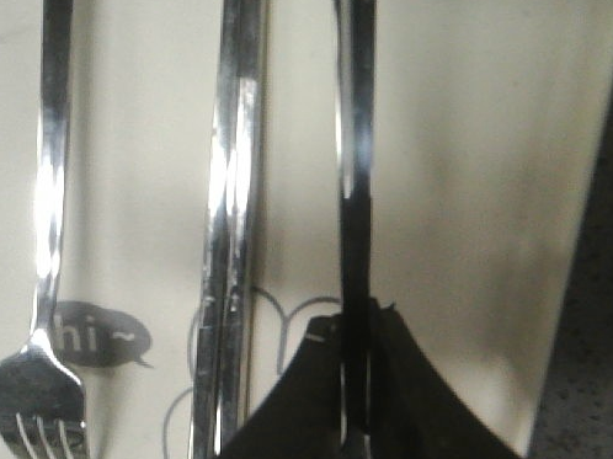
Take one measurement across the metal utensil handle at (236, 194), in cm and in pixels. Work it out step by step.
True size ≈ 1.1 cm
Edges: (210, 193), (255, 196)
Size in pixels = √((255 − 210)² + (196 − 193)²) = 45 px
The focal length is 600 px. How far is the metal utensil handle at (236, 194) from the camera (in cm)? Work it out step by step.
Distance = focal length × true size / size in pixels = 600 × 1.1 / 45 = 14.7 cm
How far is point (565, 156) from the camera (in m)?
0.145
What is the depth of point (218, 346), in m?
0.160
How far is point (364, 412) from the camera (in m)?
0.119
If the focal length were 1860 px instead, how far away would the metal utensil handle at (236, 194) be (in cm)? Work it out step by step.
Distance = focal length × true size / size in pixels = 1860 × 1.1 / 45 = 45.5 cm
